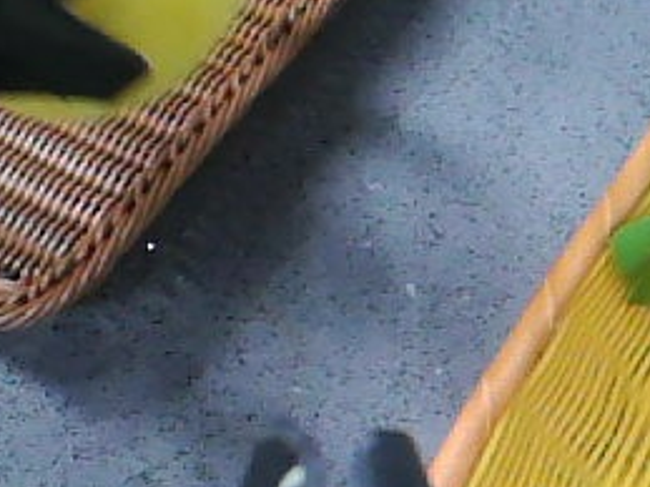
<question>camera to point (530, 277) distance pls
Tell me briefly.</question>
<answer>The camera sees point (530, 277) at a depth of 51.2 centimetres.</answer>
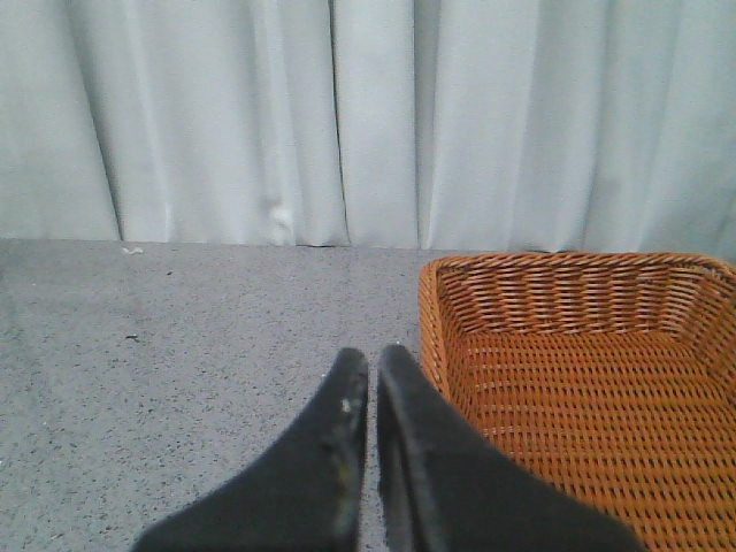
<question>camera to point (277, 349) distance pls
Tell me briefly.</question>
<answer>The camera sees point (277, 349) at a depth of 47.1 centimetres.</answer>
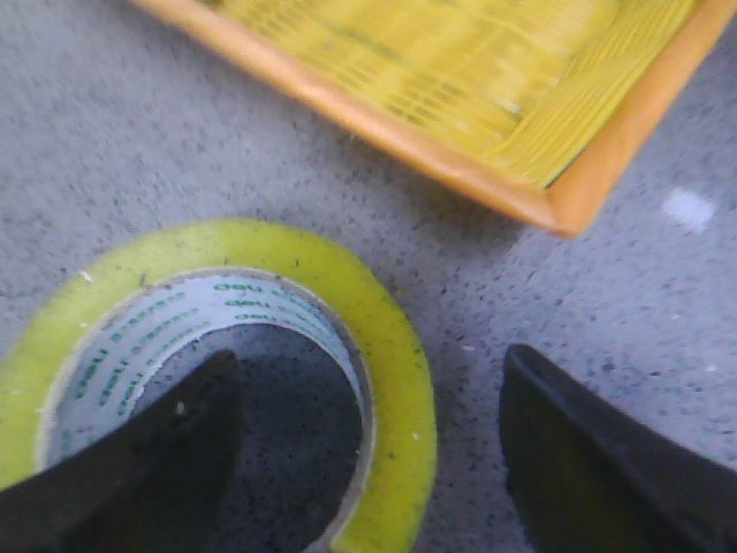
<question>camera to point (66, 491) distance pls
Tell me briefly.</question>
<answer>The camera sees point (66, 491) at a depth of 6.3 centimetres.</answer>
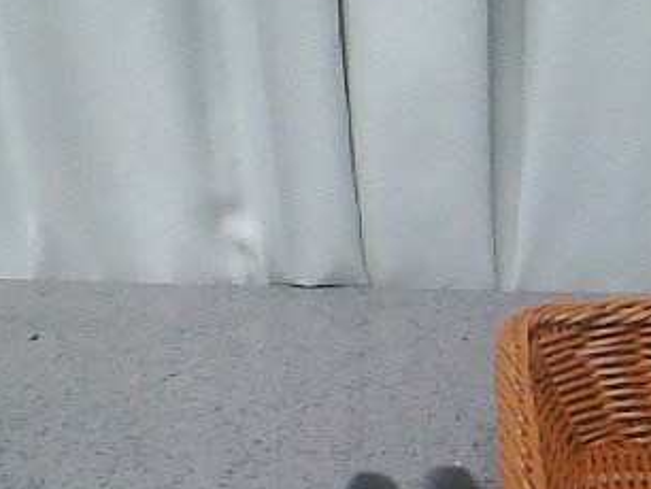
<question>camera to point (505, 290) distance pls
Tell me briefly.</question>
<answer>The camera sees point (505, 290) at a depth of 64.4 centimetres.</answer>
